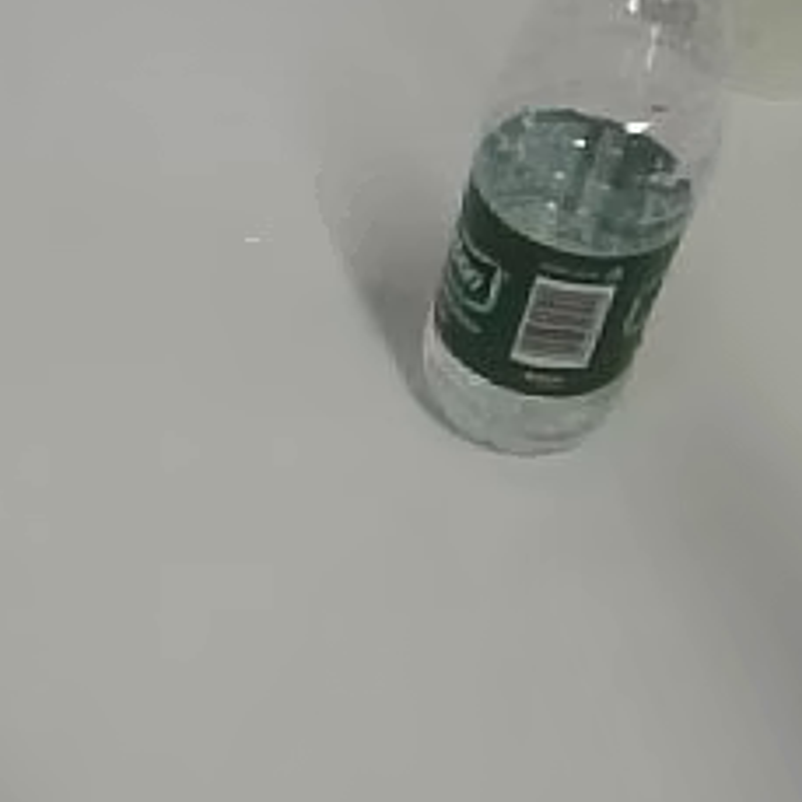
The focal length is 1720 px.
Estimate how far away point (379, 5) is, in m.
0.613
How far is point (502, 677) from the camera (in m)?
0.417
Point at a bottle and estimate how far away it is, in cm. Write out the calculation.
Pixel: (597, 152)
Edge pixels: (495, 105), (704, 175)
Size in pixels = sqrt((704 - 495)^2 + (175 - 105)^2) = 220 px
Real size ≈ 5.1 cm
Depth = focal length * real size / size in pixels = 1720 * 5.1 / 220 = 39.9 cm
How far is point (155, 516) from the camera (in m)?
0.444
